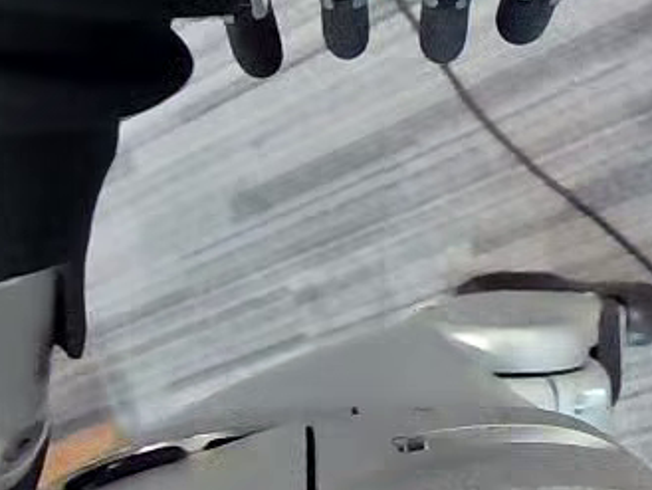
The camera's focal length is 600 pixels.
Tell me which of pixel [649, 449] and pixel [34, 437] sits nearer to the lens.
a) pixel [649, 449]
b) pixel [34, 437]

b

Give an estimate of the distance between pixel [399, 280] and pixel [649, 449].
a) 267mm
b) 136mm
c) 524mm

a

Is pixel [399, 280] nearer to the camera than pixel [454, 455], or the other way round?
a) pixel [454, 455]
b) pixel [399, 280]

a

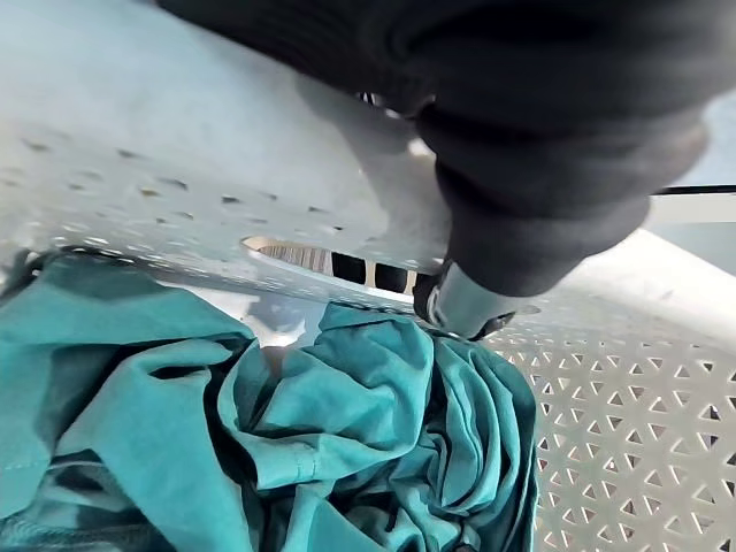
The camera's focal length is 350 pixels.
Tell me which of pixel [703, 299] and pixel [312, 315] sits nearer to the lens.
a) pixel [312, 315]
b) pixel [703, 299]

b

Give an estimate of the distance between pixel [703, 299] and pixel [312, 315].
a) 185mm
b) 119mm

a

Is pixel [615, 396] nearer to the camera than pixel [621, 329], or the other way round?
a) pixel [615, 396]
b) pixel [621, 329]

b

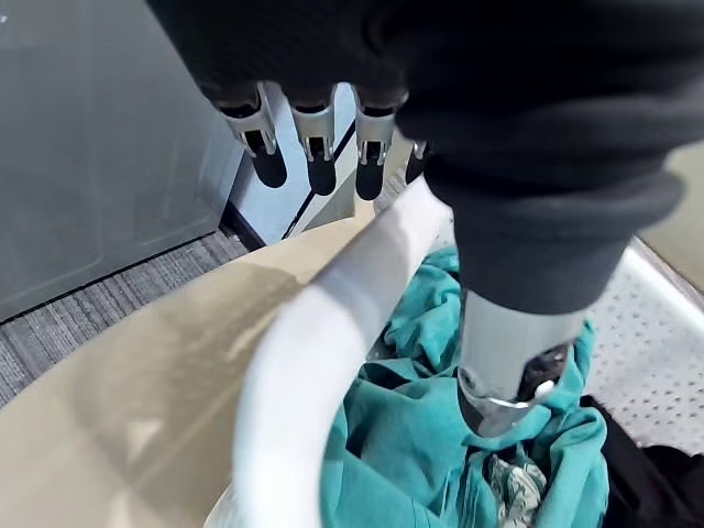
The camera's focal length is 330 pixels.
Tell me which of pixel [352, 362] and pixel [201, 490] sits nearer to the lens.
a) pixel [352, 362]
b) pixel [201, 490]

a

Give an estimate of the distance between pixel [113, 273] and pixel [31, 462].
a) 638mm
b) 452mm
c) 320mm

a

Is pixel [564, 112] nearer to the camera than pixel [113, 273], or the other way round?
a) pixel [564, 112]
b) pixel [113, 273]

a

